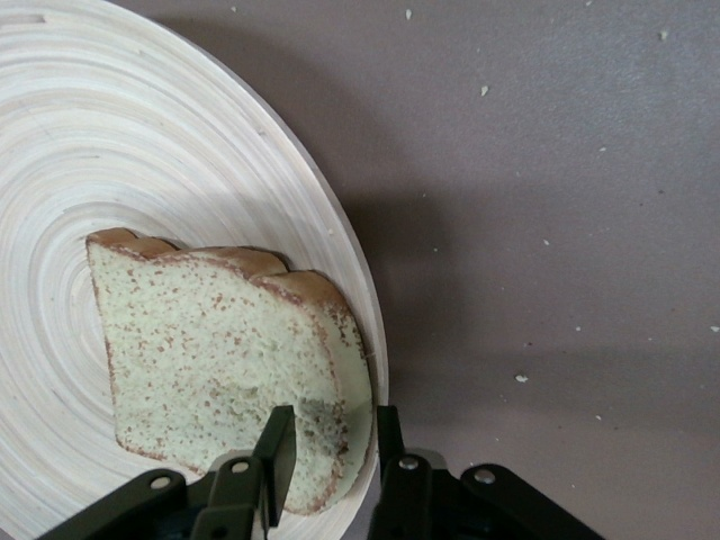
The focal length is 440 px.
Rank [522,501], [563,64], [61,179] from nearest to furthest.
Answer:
[522,501]
[563,64]
[61,179]

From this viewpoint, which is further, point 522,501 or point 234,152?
point 234,152

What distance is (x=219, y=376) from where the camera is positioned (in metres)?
0.19

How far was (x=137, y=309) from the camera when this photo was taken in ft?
0.67

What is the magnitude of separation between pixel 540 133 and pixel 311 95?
0.10 metres

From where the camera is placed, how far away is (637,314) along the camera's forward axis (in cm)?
16.9

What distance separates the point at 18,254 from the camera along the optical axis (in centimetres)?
24.2

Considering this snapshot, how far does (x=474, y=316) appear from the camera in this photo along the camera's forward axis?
188 mm

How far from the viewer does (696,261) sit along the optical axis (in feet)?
0.52

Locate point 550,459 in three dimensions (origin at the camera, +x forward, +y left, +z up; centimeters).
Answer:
(19.4, -8.4, -8.4)

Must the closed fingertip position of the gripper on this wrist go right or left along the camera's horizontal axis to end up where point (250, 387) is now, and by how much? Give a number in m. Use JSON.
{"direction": "left", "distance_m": 0.037}

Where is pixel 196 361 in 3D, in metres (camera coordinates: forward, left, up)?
(0.194, 0.074, -0.040)

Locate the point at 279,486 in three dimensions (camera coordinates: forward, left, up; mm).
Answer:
(136, 26, -68)

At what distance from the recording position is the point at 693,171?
153 millimetres

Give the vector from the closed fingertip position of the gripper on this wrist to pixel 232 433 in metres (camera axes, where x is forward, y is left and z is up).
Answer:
(0.030, 0.048, -0.013)

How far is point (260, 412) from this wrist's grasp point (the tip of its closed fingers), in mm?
38

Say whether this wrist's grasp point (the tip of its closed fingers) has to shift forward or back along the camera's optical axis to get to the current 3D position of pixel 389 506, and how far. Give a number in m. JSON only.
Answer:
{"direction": "back", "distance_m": 0.071}

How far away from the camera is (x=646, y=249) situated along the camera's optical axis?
6.41 inches

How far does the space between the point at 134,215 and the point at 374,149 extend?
0.12m

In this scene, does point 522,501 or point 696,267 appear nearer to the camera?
point 522,501

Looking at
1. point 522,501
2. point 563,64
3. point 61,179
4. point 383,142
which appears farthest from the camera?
point 61,179

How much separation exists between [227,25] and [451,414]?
202 mm

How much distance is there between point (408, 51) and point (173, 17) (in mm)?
111

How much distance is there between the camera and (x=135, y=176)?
202mm

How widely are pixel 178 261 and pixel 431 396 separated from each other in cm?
12.8

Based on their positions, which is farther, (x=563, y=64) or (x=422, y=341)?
(x=422, y=341)

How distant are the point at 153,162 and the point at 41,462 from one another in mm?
215
